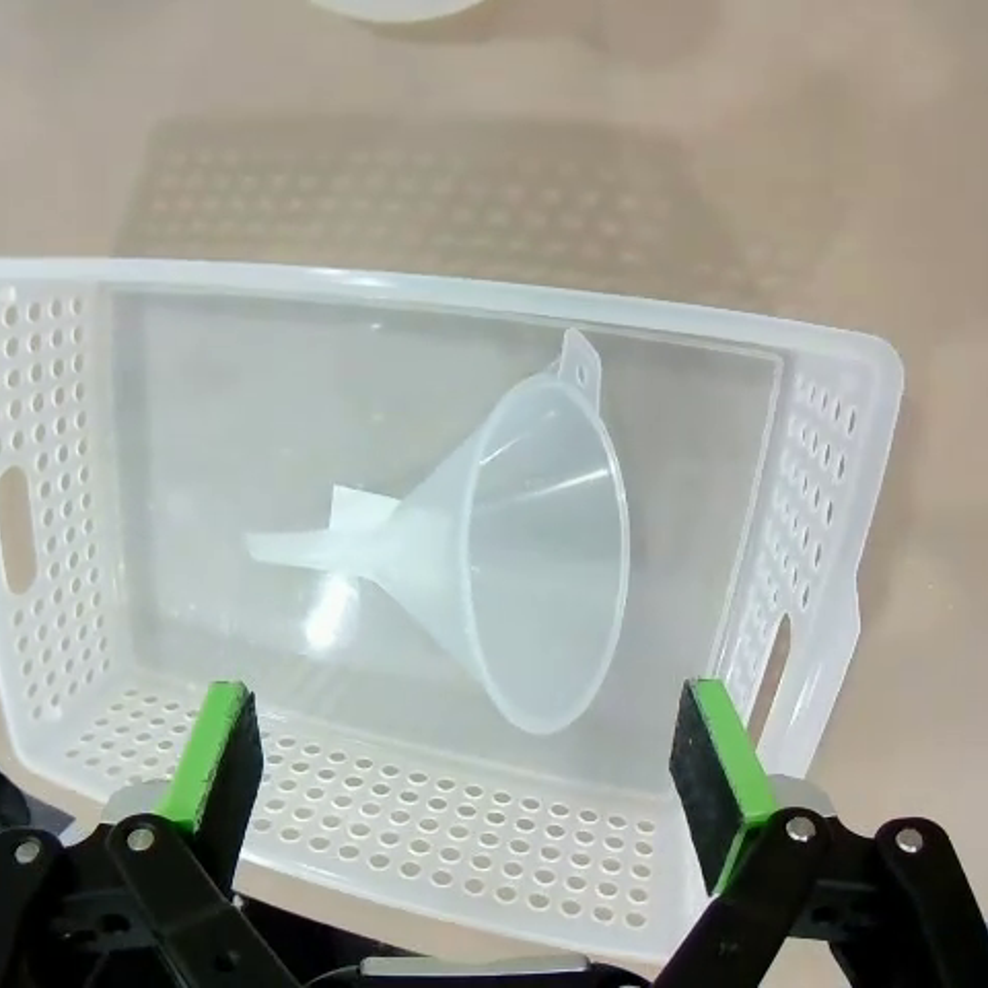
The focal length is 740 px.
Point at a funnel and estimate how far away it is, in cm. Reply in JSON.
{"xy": [521, 558], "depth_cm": 26.8}
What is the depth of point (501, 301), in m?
0.170
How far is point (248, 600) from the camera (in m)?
0.307
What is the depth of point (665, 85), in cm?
20.4
